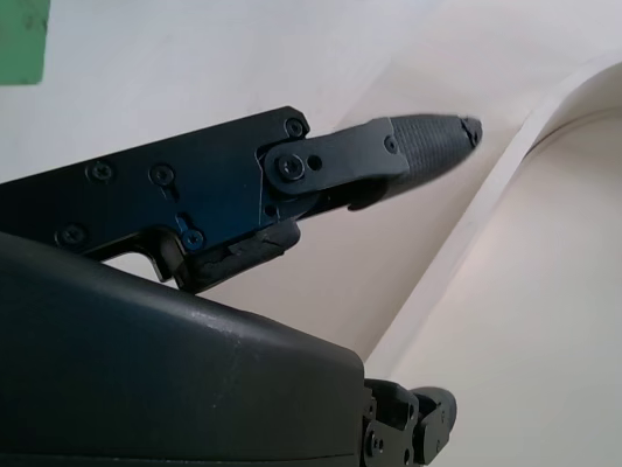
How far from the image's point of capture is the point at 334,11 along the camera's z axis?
530mm

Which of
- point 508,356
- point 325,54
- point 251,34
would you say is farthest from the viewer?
point 508,356

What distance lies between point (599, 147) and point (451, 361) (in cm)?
48.3

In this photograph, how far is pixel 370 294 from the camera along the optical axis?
2.622 ft

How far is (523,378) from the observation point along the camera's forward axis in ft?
2.276

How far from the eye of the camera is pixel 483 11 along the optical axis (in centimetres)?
98.1

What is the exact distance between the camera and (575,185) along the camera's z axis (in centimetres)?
80.2

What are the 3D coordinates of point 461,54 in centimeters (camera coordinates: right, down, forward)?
(31.8, -37.8, 96.2)

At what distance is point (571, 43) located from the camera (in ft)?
3.022

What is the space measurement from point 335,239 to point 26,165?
1.929 ft

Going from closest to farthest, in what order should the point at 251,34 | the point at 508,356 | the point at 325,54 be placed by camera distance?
the point at 251,34 → the point at 325,54 → the point at 508,356

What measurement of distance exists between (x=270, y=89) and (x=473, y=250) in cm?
46.8

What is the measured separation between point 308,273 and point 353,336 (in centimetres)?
13.5

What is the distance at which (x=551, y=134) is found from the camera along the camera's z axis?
84.2 centimetres

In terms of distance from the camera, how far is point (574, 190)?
2.620 ft

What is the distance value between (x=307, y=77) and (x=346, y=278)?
374mm

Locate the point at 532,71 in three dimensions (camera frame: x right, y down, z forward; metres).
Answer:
(0.453, -0.331, 0.924)

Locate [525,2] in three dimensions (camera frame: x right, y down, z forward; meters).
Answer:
(0.459, -0.493, 0.967)

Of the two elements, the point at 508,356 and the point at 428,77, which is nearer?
the point at 508,356

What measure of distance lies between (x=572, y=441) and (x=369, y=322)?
34.9 cm

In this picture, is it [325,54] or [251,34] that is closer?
[251,34]

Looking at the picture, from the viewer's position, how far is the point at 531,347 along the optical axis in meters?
0.709

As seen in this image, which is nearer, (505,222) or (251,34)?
(251,34)
